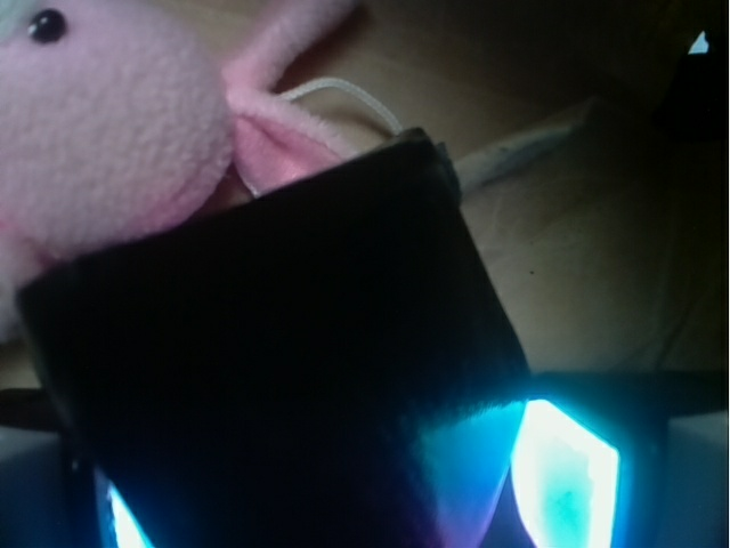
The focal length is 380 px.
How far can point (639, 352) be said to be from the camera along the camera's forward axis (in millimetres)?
70

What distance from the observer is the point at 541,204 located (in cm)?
7.0

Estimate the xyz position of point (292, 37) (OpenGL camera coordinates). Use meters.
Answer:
(-0.010, 0.043, -0.065)

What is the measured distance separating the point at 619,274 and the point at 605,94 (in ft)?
0.12

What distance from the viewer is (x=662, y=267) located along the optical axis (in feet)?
0.23

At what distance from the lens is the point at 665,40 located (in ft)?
0.20

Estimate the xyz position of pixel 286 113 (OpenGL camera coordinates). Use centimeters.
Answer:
(-1.0, 2.9, -6.4)

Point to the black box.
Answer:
[275,378]

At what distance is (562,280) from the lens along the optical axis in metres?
0.07

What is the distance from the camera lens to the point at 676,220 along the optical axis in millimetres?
68

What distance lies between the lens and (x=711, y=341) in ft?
0.22

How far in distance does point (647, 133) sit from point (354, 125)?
2.24 inches

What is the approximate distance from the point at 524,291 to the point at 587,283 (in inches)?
0.53

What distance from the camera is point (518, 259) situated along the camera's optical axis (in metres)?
0.07

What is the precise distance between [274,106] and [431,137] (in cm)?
2.9
